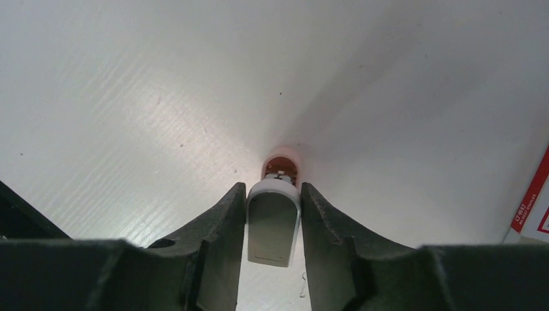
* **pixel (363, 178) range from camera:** 16.7 cm
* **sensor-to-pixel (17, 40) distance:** 16.6 cm
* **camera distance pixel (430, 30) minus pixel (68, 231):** -6.6 cm
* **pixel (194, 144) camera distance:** 17.3 cm
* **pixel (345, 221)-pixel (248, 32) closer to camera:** Pixel (345, 221)
